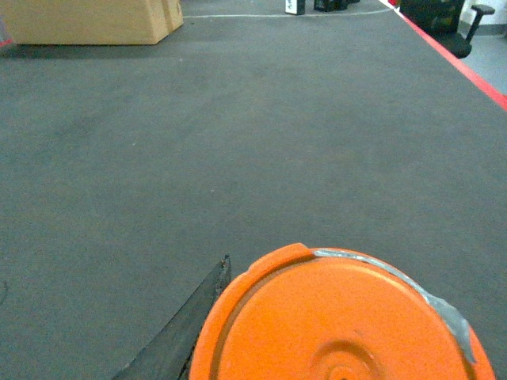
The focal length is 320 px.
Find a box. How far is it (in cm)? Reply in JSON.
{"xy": [150, 16], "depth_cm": 90.0}
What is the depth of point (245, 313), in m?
0.067
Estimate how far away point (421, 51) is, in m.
0.831
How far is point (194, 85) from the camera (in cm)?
70.0
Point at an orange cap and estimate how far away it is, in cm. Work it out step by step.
Position in the image: (310, 314)
Opposite edges: (211, 311), (457, 311)
Span in the image = 457 - 211 = 246 px
Physical span ≈ 5.3 cm
Depth = focal length × physical span / span in the image = 320 × 5.3 / 246 = 6.9 cm
